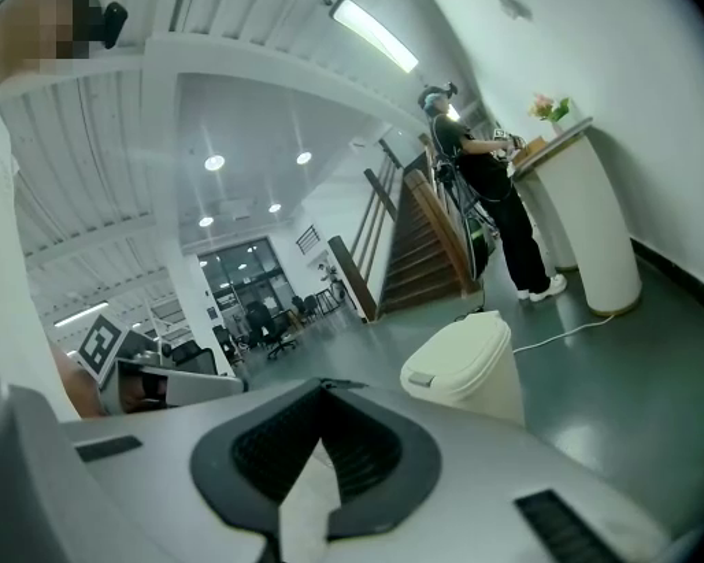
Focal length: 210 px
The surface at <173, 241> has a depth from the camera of 2.24 m.
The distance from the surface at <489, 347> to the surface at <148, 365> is 0.59 m.
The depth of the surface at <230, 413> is 0.06 m.
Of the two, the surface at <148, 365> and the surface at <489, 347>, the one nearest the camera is the surface at <148, 365>.
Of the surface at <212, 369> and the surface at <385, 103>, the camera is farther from the surface at <385, 103>.
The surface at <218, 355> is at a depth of 2.25 m.
